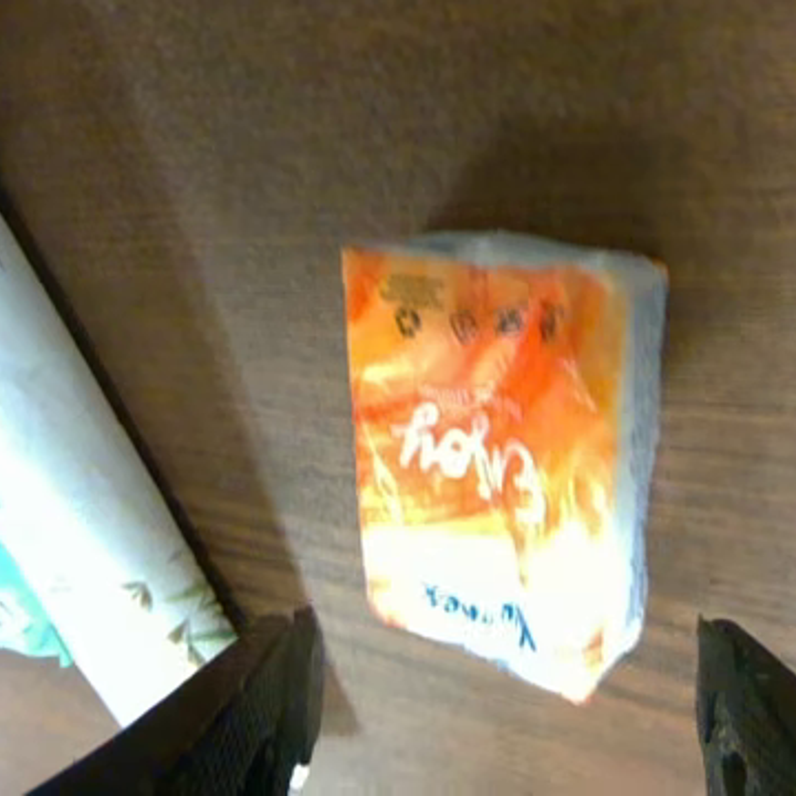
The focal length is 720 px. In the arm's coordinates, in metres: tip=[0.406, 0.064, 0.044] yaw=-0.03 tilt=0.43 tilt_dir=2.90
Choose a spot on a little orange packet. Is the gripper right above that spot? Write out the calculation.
Little orange packet: pixel (498, 452)
Spot straight below the gripper: (544, 578)
Error right in the image ≈ -0.009 m
Error up in the image ≈ 0.020 m
Image right, in the arm's axes = (cos(yaw), sin(yaw)) = (cos(-0.03), sin(-0.03)) = (1.000, -0.030)
Image up, in the arm's axes = (-sin(yaw), cos(yaw)) = (0.030, 1.000)
Move = error right × image right + error up × image up = -0.009 × (1.000, -0.030) + 0.020 × (0.030, 1.000) = (-0.008, 0.020) m
New position = tip + move = (0.406, 0.064) + (-0.008, 0.020) = (0.398, 0.084) m
Length of the move = √((-0.008)² + 0.020²) = 0.022 m
Lined up (within 0.02 m)? 0.022 ≥ 0.02, so no
